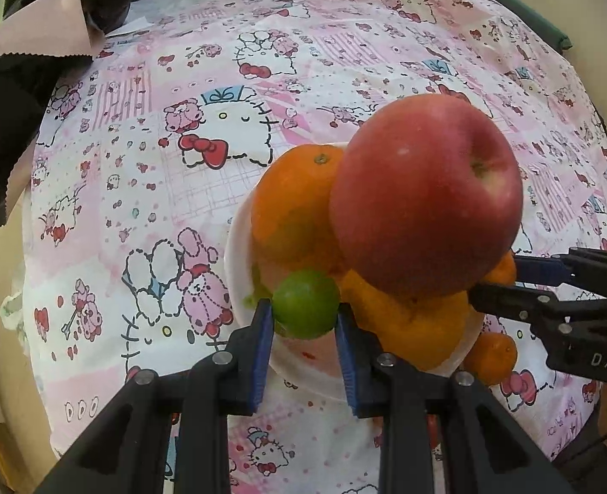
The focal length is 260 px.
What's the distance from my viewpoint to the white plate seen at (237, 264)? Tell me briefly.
Close to 165 mm.
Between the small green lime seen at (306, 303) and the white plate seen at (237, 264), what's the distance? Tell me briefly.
Around 73 mm, point to point.
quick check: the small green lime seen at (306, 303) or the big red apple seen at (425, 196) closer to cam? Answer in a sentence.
The big red apple is closer.
